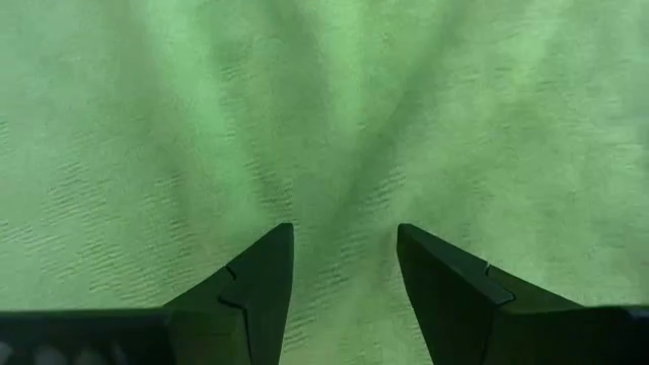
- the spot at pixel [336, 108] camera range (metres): 0.11
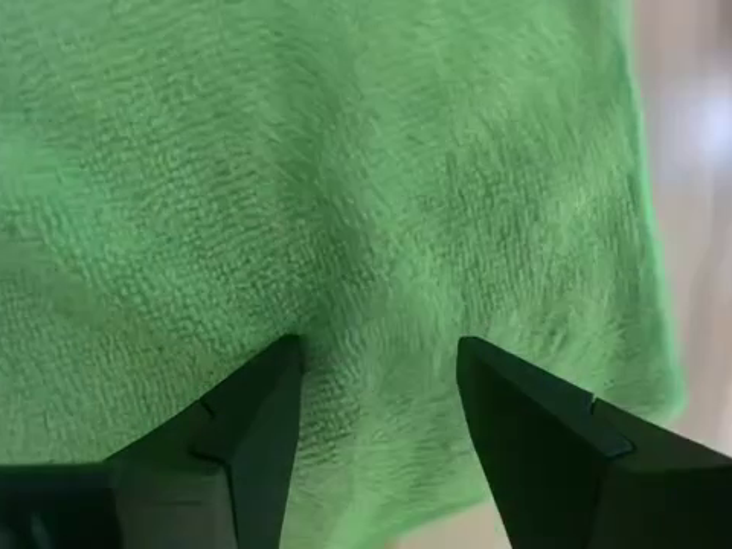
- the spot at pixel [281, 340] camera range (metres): 0.10
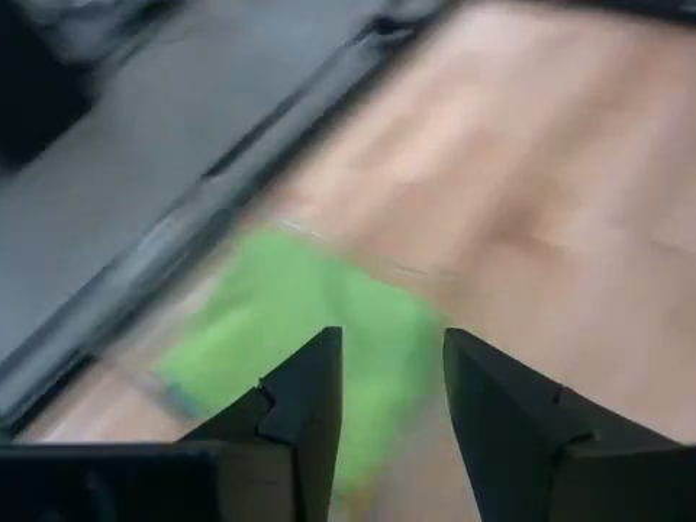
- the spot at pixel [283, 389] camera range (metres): 0.07
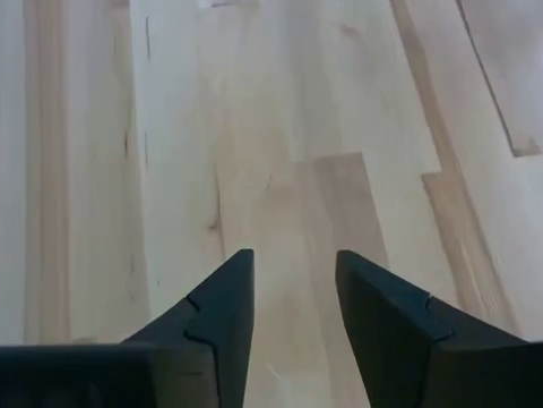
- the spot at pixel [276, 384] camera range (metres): 0.19
